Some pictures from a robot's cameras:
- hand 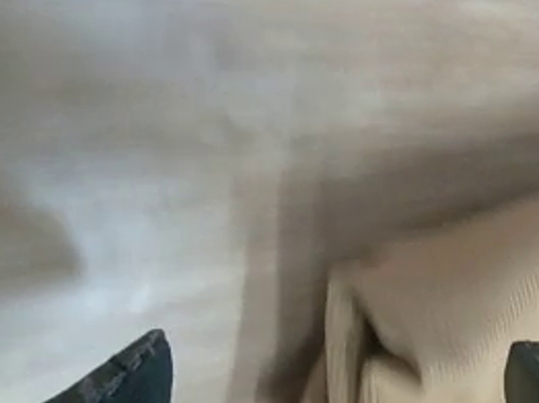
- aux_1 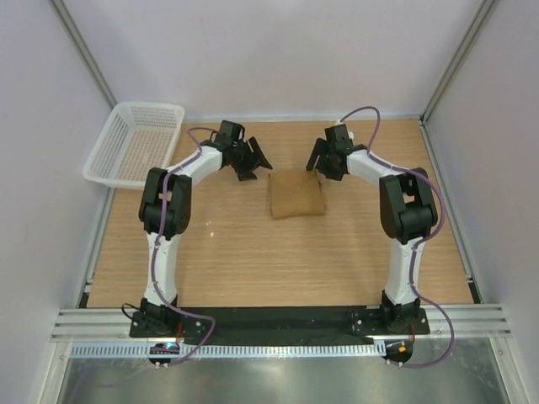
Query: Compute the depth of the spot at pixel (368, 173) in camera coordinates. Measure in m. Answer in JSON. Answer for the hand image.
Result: {"answer_m": 0.192}
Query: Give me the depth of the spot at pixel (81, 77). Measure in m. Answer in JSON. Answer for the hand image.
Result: {"answer_m": 0.143}
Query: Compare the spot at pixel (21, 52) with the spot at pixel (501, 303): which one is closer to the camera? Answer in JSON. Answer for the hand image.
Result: {"answer": "spot at pixel (21, 52)"}
